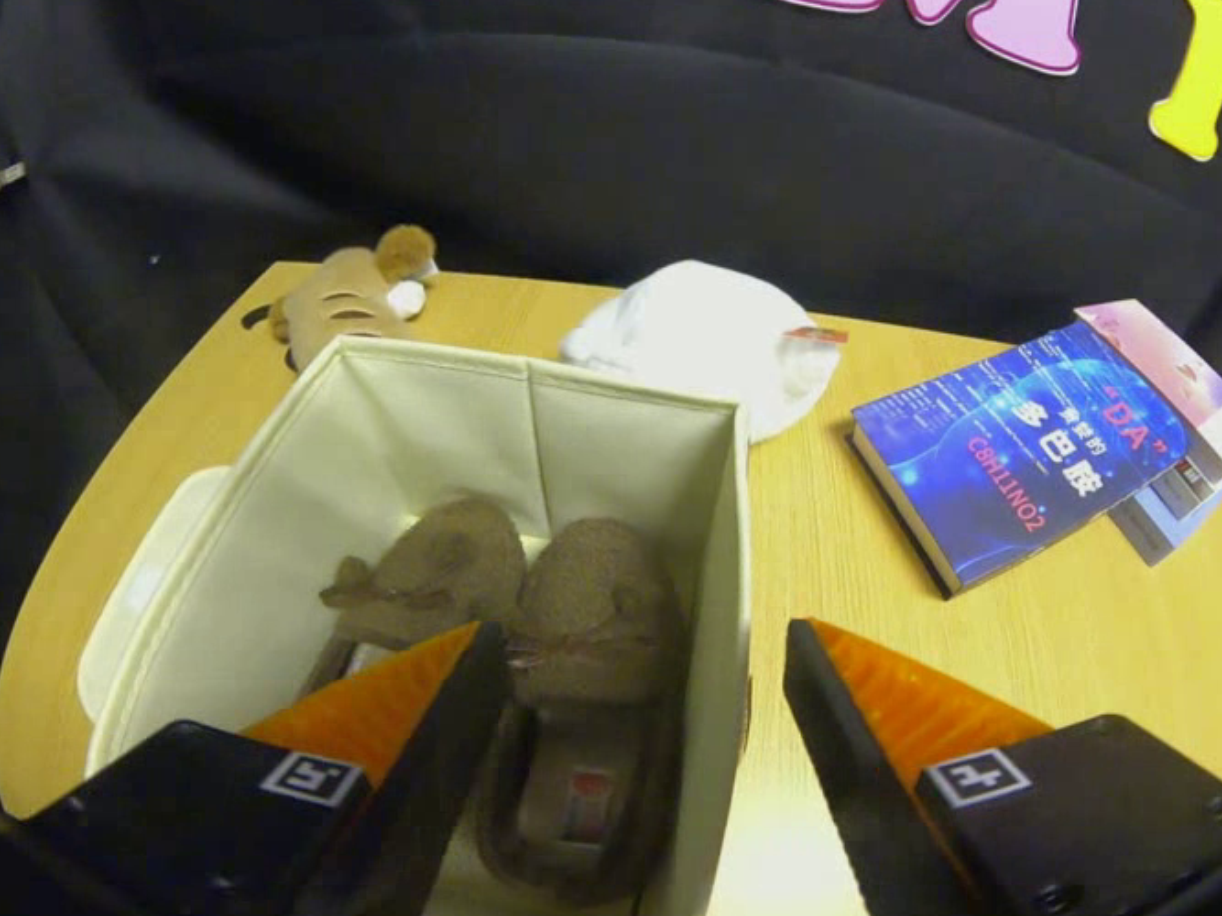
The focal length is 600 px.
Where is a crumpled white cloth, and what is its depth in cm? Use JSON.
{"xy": [709, 336], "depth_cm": 34.8}
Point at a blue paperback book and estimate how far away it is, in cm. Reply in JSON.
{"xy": [1030, 446], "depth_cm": 37.5}
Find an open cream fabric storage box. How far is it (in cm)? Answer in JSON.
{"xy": [609, 446], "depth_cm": 25.8}
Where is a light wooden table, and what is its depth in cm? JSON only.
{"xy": [1122, 647], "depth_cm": 30.8}
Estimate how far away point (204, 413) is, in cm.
42.7
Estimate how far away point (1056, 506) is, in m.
0.339
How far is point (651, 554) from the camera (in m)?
0.293
